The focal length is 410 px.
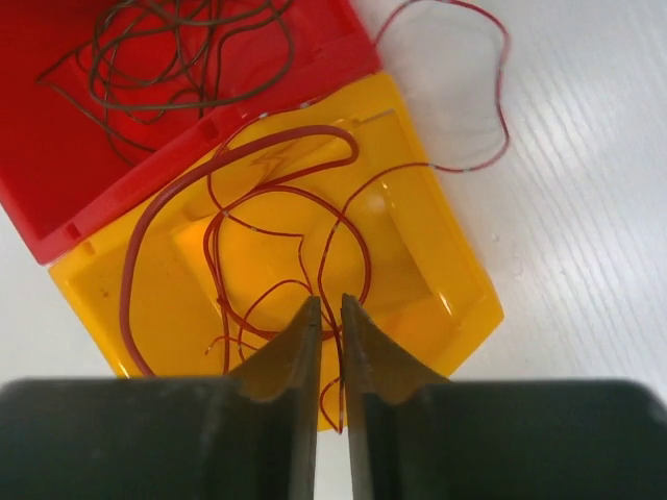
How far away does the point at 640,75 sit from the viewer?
16.1 cm

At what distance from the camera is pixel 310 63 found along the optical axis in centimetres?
14.9

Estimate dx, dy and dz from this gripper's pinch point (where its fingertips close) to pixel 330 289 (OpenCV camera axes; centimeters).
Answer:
(-0.1, 0.2, 8.4)

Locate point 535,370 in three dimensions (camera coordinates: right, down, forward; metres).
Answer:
(0.106, 0.061, 0.214)

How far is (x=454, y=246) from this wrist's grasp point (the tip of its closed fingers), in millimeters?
60

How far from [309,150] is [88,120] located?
5.58 inches

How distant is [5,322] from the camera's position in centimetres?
35.4

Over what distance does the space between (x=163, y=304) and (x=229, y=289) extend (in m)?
0.040

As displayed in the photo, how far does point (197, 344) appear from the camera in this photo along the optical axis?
0.804 ft

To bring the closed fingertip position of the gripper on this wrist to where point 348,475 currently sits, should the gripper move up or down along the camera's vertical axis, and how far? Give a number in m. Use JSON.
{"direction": "down", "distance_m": 0.135}

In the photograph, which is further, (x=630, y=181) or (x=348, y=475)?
(x=348, y=475)

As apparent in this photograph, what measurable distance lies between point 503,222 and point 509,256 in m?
0.018

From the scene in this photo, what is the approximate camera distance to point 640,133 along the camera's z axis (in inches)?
6.58

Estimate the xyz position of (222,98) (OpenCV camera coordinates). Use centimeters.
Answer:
(-5.9, -8.3, 21.4)

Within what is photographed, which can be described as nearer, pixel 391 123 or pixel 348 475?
pixel 391 123

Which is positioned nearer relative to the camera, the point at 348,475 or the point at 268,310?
the point at 268,310

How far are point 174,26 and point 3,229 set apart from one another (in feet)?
0.745

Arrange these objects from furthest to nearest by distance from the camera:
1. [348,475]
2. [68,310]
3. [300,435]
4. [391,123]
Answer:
[68,310], [348,475], [391,123], [300,435]

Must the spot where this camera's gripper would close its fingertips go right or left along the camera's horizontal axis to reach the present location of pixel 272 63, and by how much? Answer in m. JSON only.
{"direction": "left", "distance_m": 0.023}

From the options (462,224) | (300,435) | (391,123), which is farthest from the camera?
(462,224)

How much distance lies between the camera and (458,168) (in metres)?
0.194

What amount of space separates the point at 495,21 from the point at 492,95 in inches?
1.16

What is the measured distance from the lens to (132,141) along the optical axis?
24.3 centimetres

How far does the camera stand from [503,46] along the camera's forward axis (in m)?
0.173

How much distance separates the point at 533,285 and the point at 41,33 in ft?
0.915

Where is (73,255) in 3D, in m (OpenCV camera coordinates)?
(-0.122, 0.000, 0.188)

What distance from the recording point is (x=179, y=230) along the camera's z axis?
25.4 cm
